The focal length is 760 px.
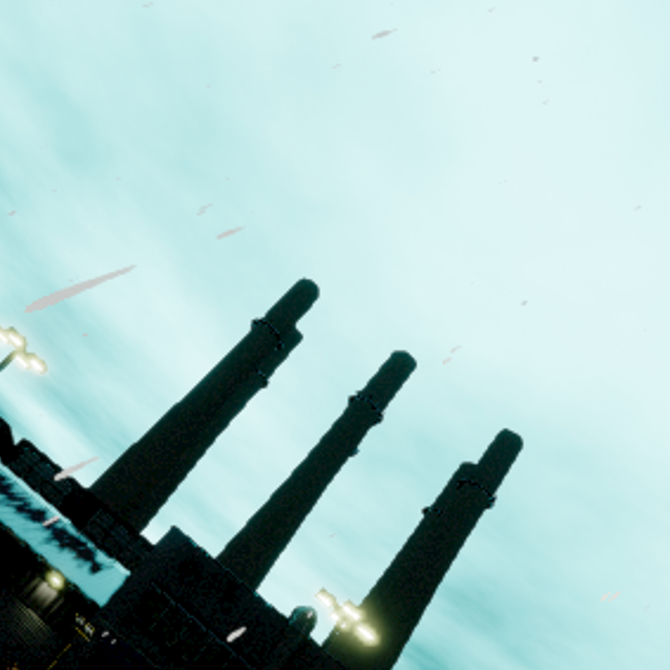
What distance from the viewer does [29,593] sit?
37.5 meters

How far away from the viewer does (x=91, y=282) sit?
57.8 inches

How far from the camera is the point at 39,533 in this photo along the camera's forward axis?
3526 centimetres

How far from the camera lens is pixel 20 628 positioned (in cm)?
3687

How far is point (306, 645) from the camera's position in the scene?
32.8 meters

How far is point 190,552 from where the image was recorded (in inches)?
1316
